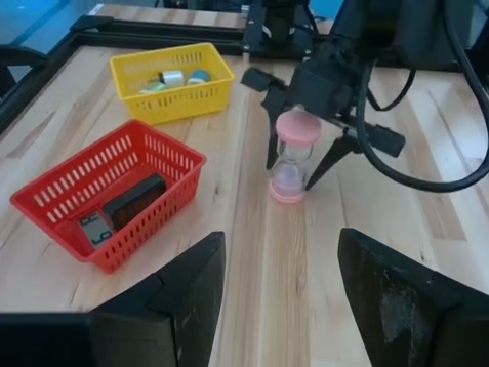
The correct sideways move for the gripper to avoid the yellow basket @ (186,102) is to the right.
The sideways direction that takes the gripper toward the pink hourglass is right.
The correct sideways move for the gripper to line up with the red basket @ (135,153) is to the left.
